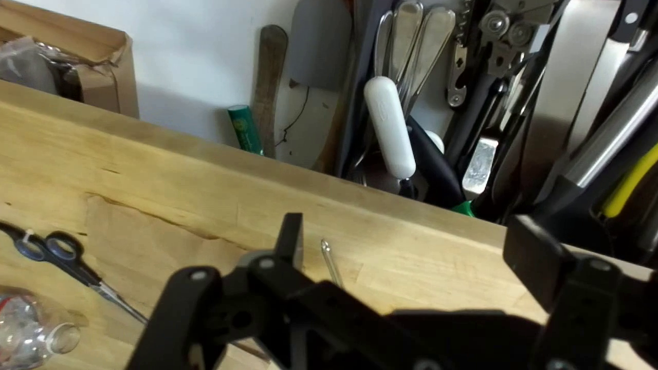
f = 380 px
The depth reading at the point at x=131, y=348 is 0.391 metres.
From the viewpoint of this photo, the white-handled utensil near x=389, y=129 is 0.348 metres away.
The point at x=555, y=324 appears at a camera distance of 0.083 metres.
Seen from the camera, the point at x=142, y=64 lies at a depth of 0.417 metres.
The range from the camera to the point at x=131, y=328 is 0.369 metres.
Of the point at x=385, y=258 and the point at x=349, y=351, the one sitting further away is the point at x=385, y=258.
